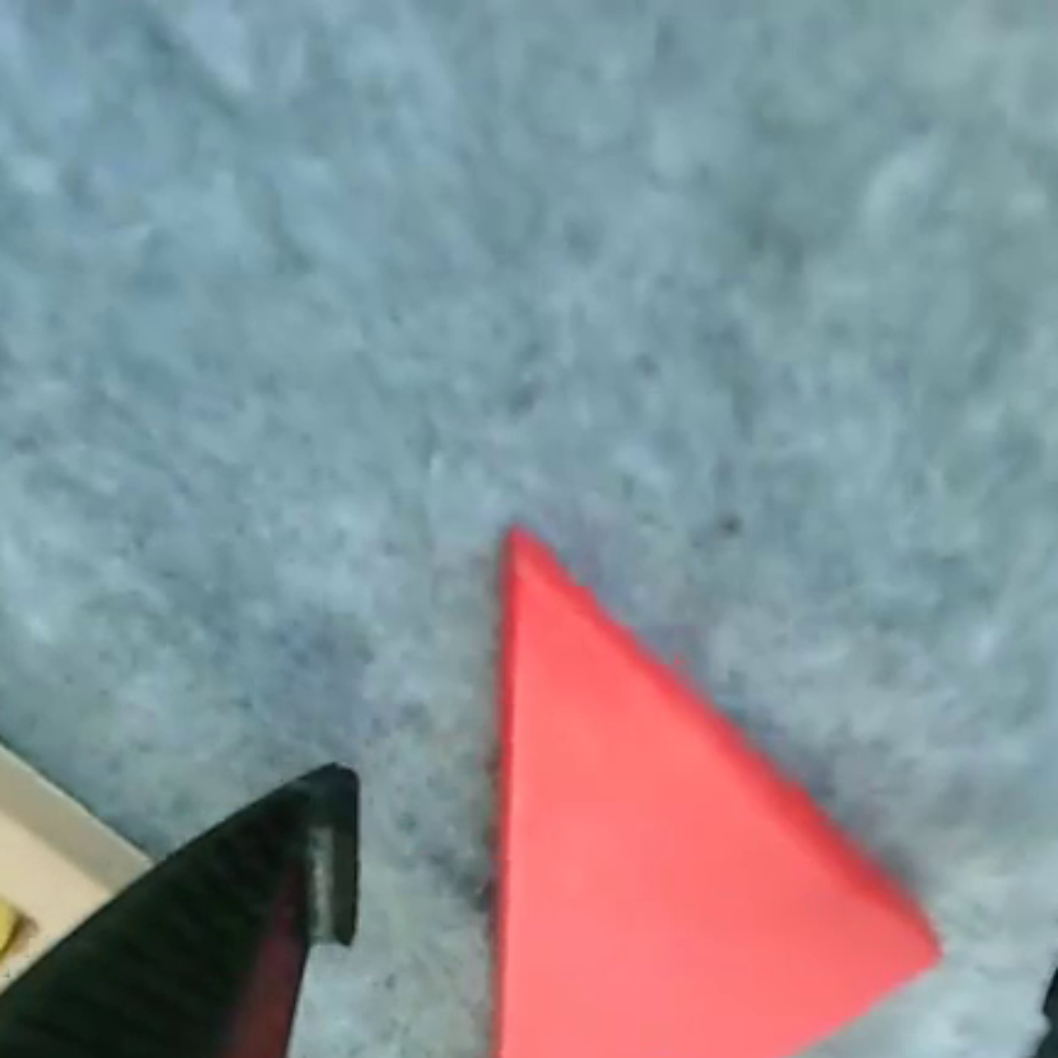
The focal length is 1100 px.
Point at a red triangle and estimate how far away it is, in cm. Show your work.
Location: (697, 929)
Edges: (502, 851), (864, 859)
Size in pixels = sqrt((864 - 502)**2 + (859 - 851)**2) = 362 px
Physical size ~ 4.0 cm
Depth = focal length * physical size / size in pixels = 1100 * 4.0 / 362 = 12.2 cm
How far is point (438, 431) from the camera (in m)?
0.107
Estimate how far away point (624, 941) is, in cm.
12.5
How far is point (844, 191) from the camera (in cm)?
9.8
